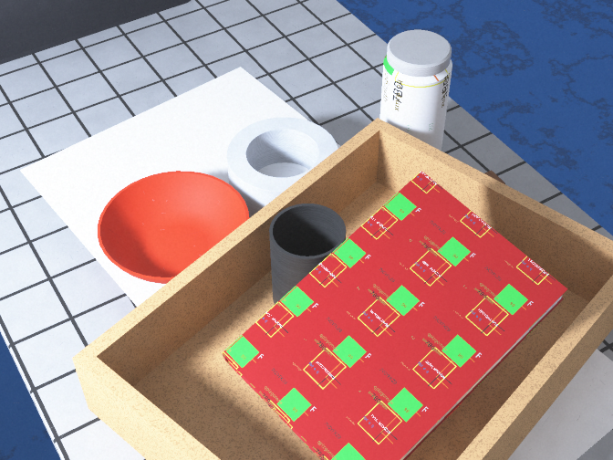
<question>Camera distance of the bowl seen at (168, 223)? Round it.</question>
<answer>93 cm</answer>
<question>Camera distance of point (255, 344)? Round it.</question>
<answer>74 cm</answer>
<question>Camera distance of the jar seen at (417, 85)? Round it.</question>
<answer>90 cm</answer>
